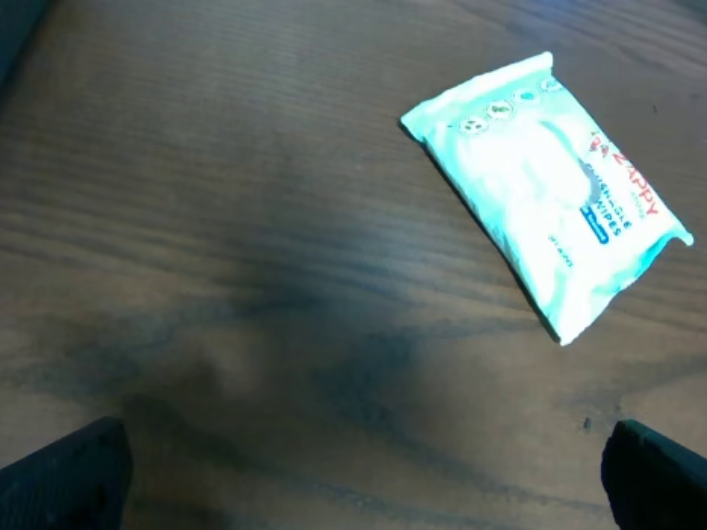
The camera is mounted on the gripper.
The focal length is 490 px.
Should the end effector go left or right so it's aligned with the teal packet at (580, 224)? Easy: right.
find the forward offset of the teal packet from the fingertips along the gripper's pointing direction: That'd be 12.1 centimetres.
